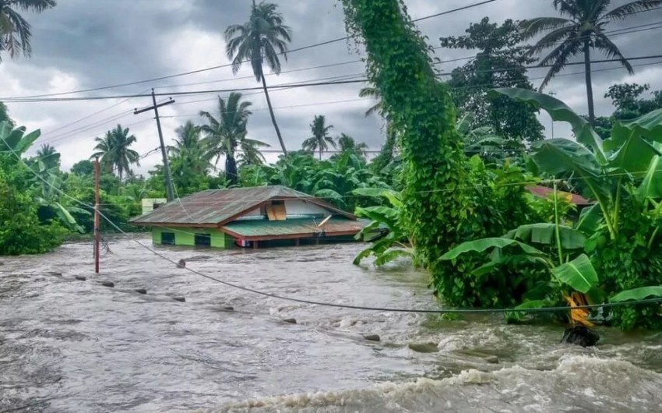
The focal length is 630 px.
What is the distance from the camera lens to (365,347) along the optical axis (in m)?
9.71

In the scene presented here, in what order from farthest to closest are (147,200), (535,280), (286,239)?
(147,200), (286,239), (535,280)

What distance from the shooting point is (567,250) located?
37.1 ft

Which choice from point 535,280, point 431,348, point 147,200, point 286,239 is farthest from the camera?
point 147,200

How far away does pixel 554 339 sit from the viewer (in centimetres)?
1002

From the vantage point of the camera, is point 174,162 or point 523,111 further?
point 174,162

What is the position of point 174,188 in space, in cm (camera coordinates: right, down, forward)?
(-1062, -124, 4253)

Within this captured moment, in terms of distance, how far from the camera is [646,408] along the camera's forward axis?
670cm

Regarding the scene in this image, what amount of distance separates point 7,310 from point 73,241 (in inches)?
1029

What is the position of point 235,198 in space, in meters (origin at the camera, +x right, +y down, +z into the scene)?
(-5.01, -0.43, 32.97)

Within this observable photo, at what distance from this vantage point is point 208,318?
12406 mm

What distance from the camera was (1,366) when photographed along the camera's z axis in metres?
8.66

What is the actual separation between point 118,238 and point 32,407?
3601cm

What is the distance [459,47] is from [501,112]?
5.30 m

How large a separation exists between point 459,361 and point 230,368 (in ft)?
10.2

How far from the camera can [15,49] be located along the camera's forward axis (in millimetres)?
27656

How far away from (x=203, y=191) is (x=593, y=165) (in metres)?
30.3

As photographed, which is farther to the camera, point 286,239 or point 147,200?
point 147,200

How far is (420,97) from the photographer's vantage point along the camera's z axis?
12164mm

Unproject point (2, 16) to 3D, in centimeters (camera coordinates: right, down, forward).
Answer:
(-1354, -782, 2591)

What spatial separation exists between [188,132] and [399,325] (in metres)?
41.4

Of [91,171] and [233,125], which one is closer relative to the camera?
[233,125]

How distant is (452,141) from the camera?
12367 mm
